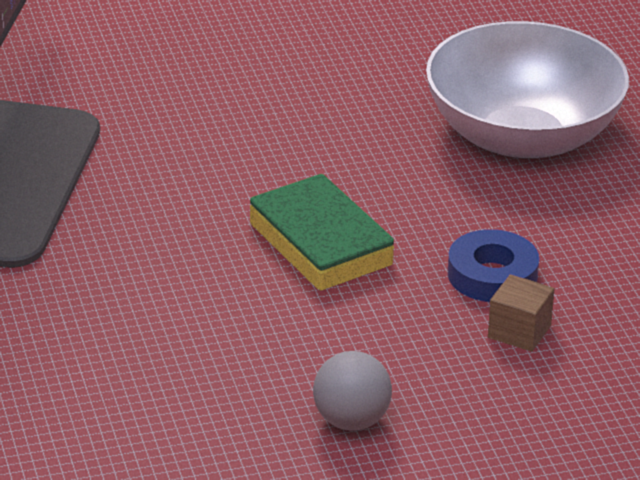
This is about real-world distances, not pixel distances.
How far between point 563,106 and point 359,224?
0.891 ft

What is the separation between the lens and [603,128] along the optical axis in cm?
209.7

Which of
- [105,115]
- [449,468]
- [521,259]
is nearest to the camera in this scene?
[449,468]

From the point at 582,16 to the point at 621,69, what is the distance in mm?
188

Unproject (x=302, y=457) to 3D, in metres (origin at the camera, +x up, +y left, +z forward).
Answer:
(-0.155, 0.012, 1.809)

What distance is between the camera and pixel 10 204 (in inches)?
80.14

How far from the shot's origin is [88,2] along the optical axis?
7.586 feet

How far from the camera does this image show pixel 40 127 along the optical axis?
2126mm

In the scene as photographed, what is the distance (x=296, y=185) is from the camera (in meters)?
2.038

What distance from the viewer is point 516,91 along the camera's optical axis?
218.9cm

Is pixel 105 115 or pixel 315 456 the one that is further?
pixel 105 115

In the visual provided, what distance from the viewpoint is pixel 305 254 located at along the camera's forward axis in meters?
1.967

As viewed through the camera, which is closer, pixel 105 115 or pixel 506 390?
pixel 506 390

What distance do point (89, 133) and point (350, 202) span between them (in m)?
0.245

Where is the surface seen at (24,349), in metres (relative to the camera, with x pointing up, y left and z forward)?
(-0.082, 0.221, 1.902)

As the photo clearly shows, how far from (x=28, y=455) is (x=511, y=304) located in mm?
377

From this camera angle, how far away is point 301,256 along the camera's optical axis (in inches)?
77.71
